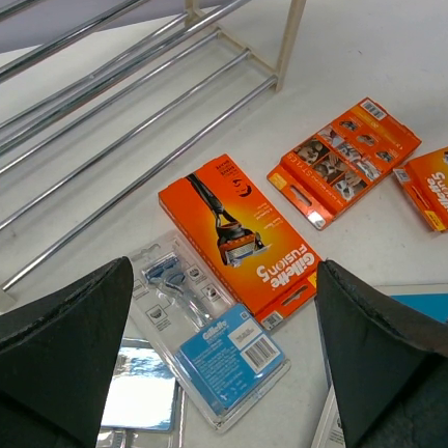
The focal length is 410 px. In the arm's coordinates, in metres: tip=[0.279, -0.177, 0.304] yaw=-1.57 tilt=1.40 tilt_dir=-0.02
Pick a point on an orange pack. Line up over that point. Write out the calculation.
Orange pack: pixel (243, 238)
Spot straight below the gripper: (203, 372)
Gap right in the picture: about 0.037 m
Gap up in the picture: about 0.143 m
Picture right, in the arm's axes = (cos(yaw), sin(yaw)) = (cos(-1.57), sin(-1.57)) = (0.001, -1.000)
Picture up, in the arm's axes = (-sin(yaw), cos(yaw)) = (1.000, 0.001)
Move = gap right * picture right + gap up * picture up = 0.037 * (0.001, -1.000) + 0.143 * (1.000, 0.001) = (0.143, -0.037) m
New position = tip + move = (0.279, -0.177) + (0.143, -0.037) = (0.422, -0.214) m
Length of the move = sqrt(0.143^2 + (-0.037)^2) = 0.148 m
Lined up already (within 0.02 m)? 0.148 >= 0.02, so no
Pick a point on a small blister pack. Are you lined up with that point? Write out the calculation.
Small blister pack: pixel (222, 357)
Spot straight below the gripper: (203, 372)
Gap right in the picture: about 0.017 m
Gap up in the picture: about 0.015 m
Picture right, in the arm's axes = (cos(yaw), sin(yaw)) = (cos(-1.57), sin(-1.57)) = (0.001, -1.000)
Picture up, in the arm's axes = (-sin(yaw), cos(yaw)) = (1.000, 0.001)
Move = gap right * picture right + gap up * picture up = 0.017 * (0.001, -1.000) + 0.015 * (1.000, 0.001) = (0.015, -0.017) m
New position = tip + move = (0.279, -0.177) + (0.015, -0.017) = (0.294, -0.194) m
Length of the move = sqrt(0.015^2 + (-0.017)^2) = 0.023 m
Lined up (within 0.02 m)? 0.023 >= 0.02, so no
